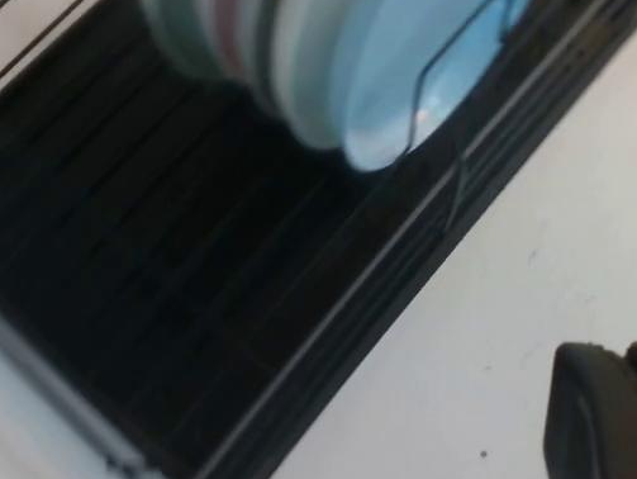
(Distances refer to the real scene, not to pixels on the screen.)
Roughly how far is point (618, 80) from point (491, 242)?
0.443 feet

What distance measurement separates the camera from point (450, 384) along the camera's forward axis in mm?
446

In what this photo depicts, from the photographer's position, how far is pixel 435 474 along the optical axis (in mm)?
439

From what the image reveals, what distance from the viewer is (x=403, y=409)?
1.471ft

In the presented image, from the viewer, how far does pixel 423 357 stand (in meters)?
0.453

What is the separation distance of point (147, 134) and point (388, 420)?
0.233m

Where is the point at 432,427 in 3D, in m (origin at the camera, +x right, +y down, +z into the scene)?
(0.066, 0.109, 0.448)

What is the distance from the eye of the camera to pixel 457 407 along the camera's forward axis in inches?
17.40

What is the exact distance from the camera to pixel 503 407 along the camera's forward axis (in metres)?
0.435

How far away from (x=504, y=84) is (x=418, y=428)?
21.2cm

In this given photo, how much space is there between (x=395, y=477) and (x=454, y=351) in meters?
0.079

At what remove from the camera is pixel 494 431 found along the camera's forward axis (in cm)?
43.3

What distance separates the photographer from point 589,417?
0.090 meters

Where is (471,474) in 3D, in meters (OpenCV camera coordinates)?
(0.085, 0.131, 0.430)

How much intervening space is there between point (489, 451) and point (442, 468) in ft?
0.094

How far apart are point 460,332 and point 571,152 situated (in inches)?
5.21

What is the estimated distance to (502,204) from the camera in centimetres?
47.2

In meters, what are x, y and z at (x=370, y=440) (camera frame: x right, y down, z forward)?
(0.030, 0.116, 0.447)
